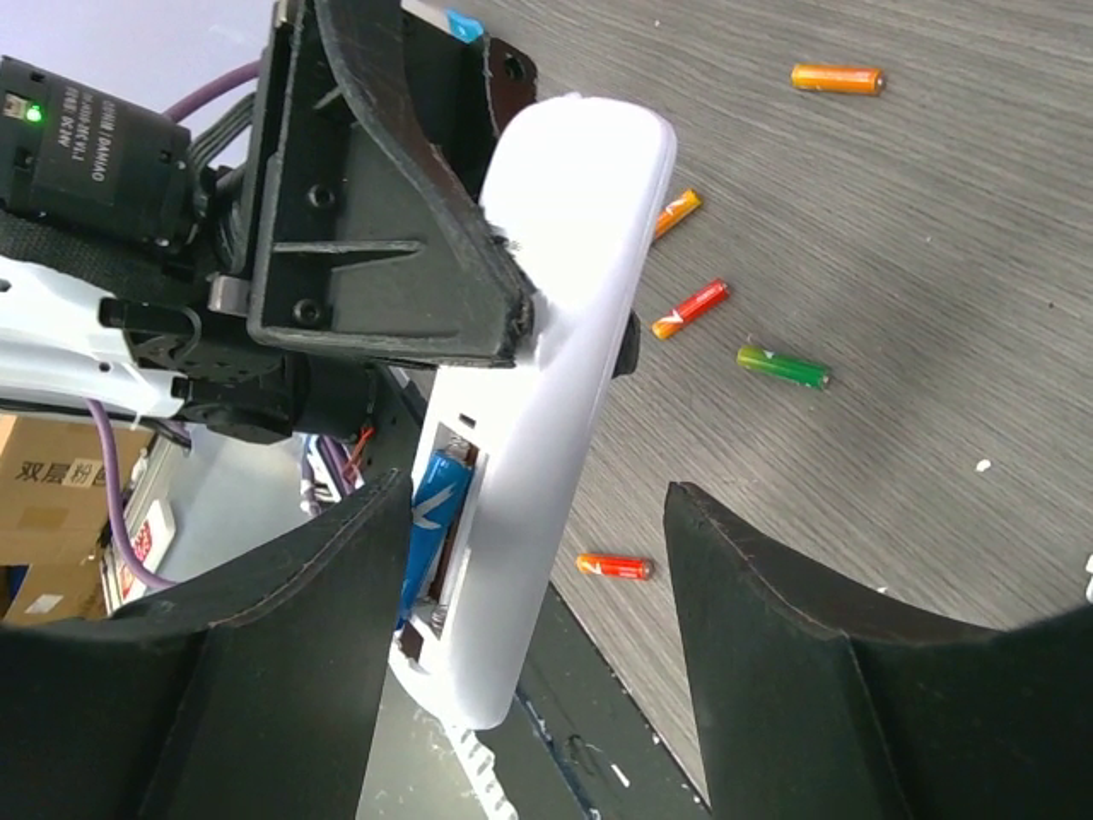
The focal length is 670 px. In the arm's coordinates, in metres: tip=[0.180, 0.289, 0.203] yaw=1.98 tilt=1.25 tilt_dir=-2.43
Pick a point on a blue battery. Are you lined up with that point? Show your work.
Blue battery: pixel (441, 491)
Where the gripper would land, going straight down: (536, 490)
Error right in the image ≈ -0.014 m
Error up in the image ≈ 0.000 m
Image right, in the arm's axes = (cos(yaw), sin(yaw)) = (cos(1.98), sin(1.98)) = (-0.398, 0.917)
Image up, in the arm's axes = (-sin(yaw), cos(yaw)) = (-0.917, -0.398)
Move = error right × image right + error up × image up = -0.014 × (-0.398, 0.917) + 0.000 × (-0.917, -0.398) = (0.006, -0.013) m
Goal = tip + move = (0.180, 0.289) + (0.006, -0.013) = (0.186, 0.276) m
Length of the move = √(0.006² + (-0.013)²) = 0.014 m
Lined up (within 0.02 m)? 0.014 < 0.02, so yes
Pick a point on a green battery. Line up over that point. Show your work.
Green battery: pixel (810, 374)
Where the gripper would land, going straight down: (536, 490)
Error right in the image ≈ 0.001 m
Error up in the image ≈ 0.069 m
Image right, in the arm's axes = (cos(yaw), sin(yaw)) = (cos(1.98), sin(1.98)) = (-0.398, 0.917)
Image up, in the arm's axes = (-sin(yaw), cos(yaw)) = (-0.917, -0.398)
Move = error right × image right + error up × image up = 0.001 × (-0.398, 0.917) + 0.069 × (-0.917, -0.398) = (-0.064, -0.027) m
Goal = tip + move = (0.180, 0.289) + (-0.064, -0.027) = (0.116, 0.262) m
Length of the move = √((-0.064)² + (-0.027)²) = 0.069 m
Lined up before moving (within 0.02 m)? 0.069 ≥ 0.02, so no
